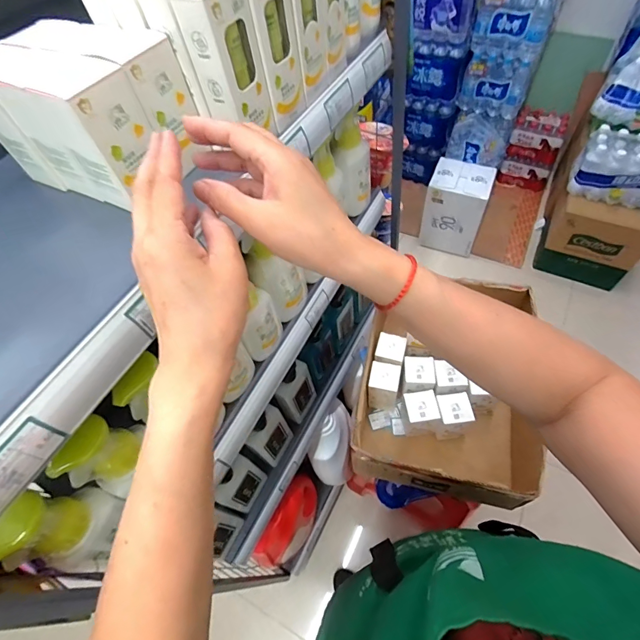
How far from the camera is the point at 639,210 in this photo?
155.7 centimetres

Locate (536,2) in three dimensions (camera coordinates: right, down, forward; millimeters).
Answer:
(826, -1209, 1403)

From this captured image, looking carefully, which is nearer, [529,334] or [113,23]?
[529,334]

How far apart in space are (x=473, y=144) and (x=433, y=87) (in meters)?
0.324

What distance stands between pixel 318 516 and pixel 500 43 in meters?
1.929

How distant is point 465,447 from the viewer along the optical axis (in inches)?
27.01

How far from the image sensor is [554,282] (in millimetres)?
1732

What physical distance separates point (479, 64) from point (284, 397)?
5.597ft

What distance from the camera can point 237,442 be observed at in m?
0.543

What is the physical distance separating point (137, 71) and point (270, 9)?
124 millimetres

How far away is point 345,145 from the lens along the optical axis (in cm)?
59.8

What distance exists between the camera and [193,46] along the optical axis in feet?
0.991

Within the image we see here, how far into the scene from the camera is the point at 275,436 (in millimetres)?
764

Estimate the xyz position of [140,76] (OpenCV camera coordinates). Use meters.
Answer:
(-0.141, -0.192, 0.303)

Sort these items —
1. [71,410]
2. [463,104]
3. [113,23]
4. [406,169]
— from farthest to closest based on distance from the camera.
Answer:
[406,169]
[463,104]
[113,23]
[71,410]

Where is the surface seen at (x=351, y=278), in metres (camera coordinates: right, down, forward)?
(0.021, -0.028, 0.254)

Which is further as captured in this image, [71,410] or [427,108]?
[427,108]

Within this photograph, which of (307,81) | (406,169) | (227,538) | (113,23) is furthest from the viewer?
(406,169)

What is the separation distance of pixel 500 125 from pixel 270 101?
1.815 meters

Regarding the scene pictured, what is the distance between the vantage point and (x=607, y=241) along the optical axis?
5.107 feet

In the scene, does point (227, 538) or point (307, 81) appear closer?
point (307, 81)

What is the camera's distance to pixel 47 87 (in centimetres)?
27.8

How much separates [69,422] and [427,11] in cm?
191.6
